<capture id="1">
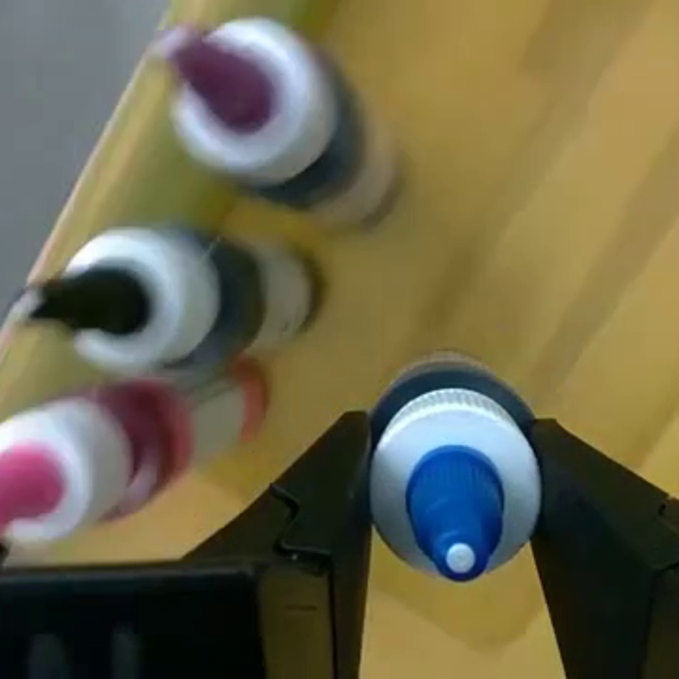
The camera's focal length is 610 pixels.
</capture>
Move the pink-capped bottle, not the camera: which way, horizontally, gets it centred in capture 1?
right
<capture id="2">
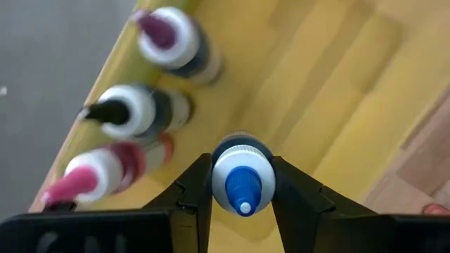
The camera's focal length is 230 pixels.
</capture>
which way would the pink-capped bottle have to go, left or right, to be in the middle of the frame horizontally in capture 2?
right
